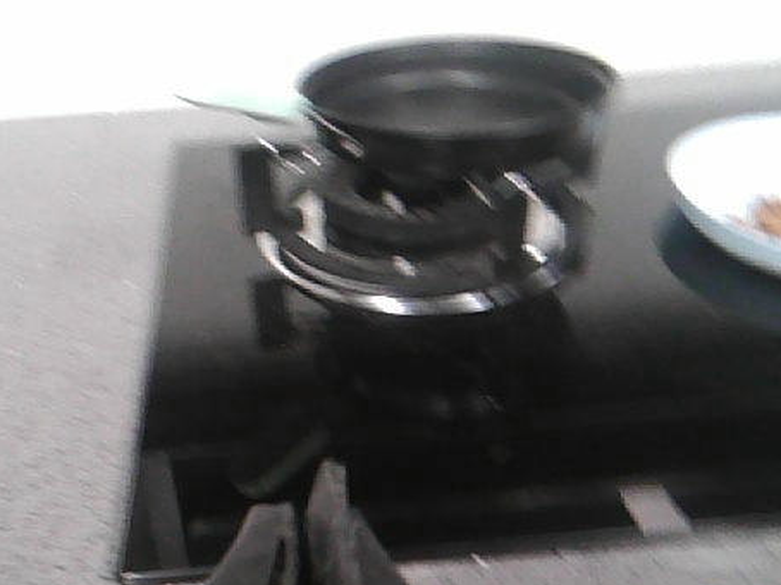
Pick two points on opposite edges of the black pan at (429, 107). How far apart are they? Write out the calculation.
Real size ≈ 13.8 cm
Edges: (308, 109), (601, 109)
Size in pixels = 601 − 308 = 293 px
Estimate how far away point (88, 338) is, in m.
0.426
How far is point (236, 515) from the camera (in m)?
0.316
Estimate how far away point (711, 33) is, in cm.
72.1
